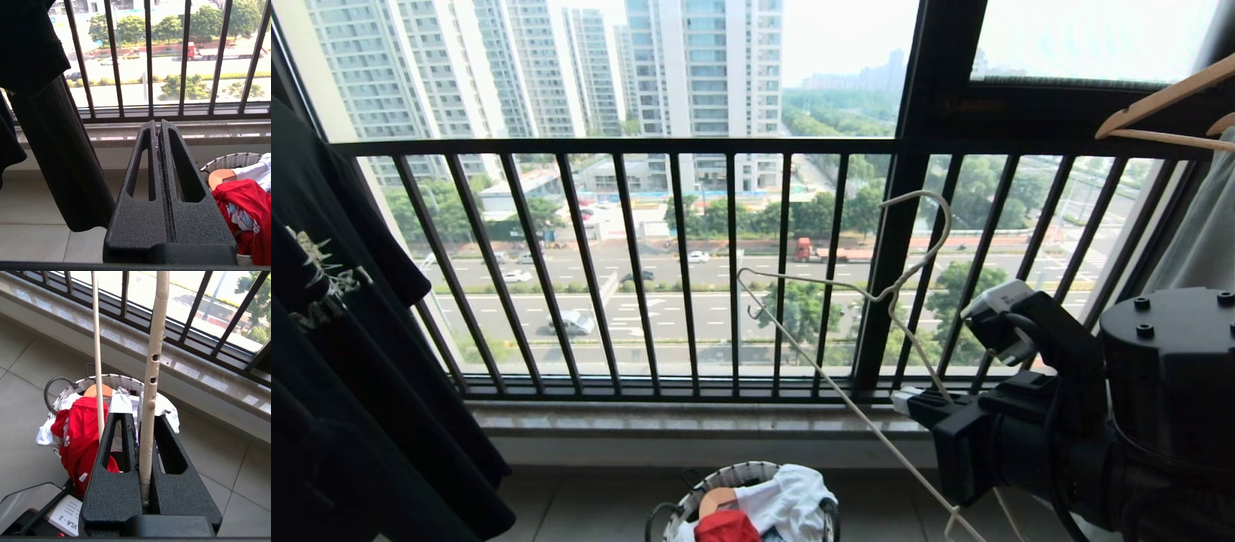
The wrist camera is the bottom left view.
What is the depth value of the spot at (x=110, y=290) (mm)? It's about 943 millimeters away.
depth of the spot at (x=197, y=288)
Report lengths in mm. Its depth is about 777 millimeters.
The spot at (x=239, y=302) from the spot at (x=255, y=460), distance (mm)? My estimate is 674 millimeters.
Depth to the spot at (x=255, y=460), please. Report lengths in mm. The camera is 1097 millimeters from the spot at (x=255, y=460).
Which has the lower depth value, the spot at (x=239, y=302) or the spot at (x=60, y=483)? The spot at (x=239, y=302) is the nearer one.
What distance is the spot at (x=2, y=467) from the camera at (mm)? Roughly 1009 millimeters from the viewpoint.
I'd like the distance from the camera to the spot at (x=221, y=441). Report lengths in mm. It's roughly 1124 millimeters from the lens.
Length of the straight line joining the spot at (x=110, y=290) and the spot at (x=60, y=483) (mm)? It's about 805 millimeters.
